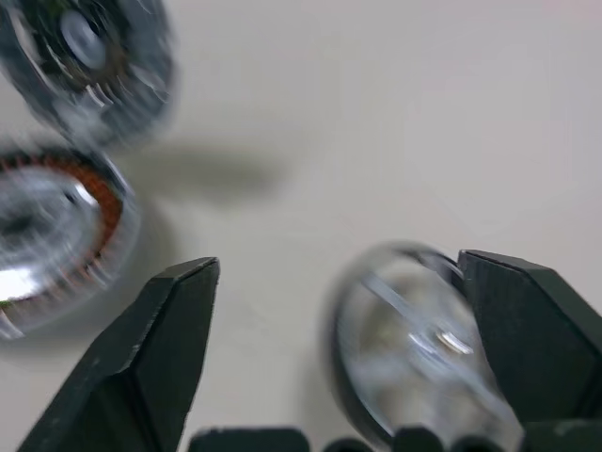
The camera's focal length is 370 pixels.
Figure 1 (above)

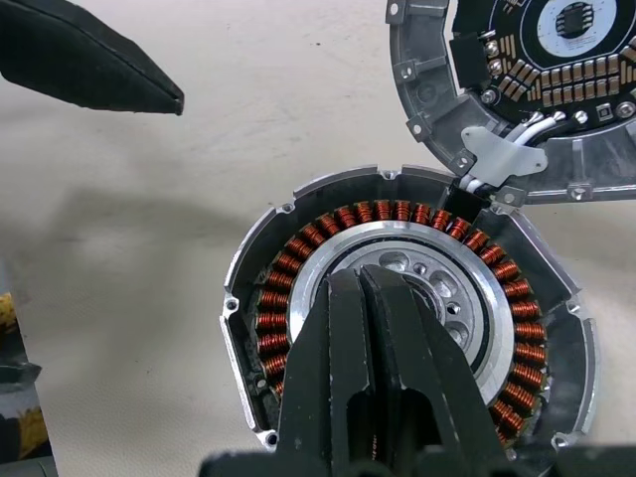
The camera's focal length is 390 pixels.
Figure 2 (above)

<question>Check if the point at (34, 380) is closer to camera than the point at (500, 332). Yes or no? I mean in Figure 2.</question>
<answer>No</answer>
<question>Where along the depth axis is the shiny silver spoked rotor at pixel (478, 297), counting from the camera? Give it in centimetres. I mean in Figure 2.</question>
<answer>Roughly 10.5 centimetres</answer>
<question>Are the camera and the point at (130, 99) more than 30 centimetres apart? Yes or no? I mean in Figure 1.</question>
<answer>No</answer>
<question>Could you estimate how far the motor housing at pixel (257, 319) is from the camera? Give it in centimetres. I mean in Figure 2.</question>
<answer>Roughly 10.7 centimetres</answer>
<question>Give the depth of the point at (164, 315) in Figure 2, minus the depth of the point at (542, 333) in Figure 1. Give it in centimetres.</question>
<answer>7.1 centimetres</answer>
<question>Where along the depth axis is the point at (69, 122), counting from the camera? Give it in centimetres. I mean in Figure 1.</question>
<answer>Roughly 17.3 centimetres</answer>
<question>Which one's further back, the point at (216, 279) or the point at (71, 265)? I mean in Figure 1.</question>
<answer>The point at (71, 265)</answer>
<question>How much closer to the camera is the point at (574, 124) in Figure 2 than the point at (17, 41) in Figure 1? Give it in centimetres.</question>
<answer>5.2 centimetres</answer>
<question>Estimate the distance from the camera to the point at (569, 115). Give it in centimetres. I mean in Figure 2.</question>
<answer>Roughly 10.3 centimetres</answer>
